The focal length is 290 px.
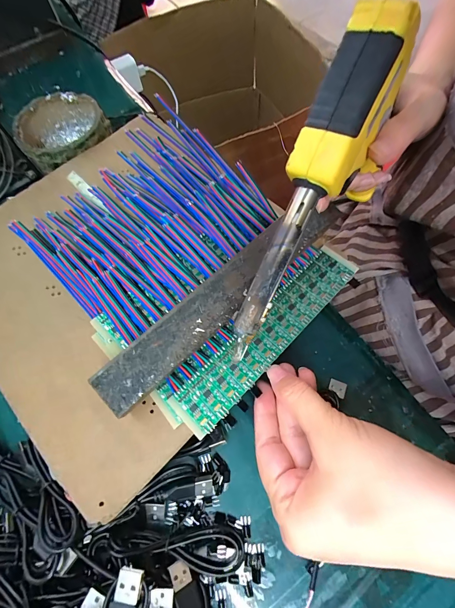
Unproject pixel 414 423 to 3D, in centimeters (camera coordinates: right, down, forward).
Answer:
(13.7, 8.7, 21.0)

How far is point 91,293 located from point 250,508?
0.605ft

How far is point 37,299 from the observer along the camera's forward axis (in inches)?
8.86

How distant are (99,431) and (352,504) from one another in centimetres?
15.0

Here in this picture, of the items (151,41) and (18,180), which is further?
(151,41)

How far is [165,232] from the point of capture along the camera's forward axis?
220 millimetres

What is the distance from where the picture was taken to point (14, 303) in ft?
0.734

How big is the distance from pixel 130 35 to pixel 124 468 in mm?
829

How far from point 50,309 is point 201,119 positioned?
39.03 inches

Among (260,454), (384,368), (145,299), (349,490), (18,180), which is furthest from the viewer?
(18,180)

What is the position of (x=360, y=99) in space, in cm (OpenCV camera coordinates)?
(6.1, -9.3, 13.1)

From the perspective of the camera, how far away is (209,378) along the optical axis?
0.627 feet

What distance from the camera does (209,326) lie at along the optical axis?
0.188 metres

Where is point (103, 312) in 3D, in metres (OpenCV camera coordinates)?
(-0.087, 0.006, 0.202)

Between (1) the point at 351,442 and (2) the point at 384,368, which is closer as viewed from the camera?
(1) the point at 351,442

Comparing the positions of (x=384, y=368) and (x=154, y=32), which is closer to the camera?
(x=384, y=368)

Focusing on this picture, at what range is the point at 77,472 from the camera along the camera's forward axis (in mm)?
178

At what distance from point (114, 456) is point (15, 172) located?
11.37 inches

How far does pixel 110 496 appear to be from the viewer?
0.173 meters

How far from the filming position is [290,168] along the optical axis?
0.483 ft

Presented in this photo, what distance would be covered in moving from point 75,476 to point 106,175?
0.225 meters

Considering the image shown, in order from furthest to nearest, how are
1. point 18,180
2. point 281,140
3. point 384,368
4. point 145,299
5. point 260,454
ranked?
point 281,140 → point 18,180 → point 384,368 → point 145,299 → point 260,454

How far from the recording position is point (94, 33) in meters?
0.576
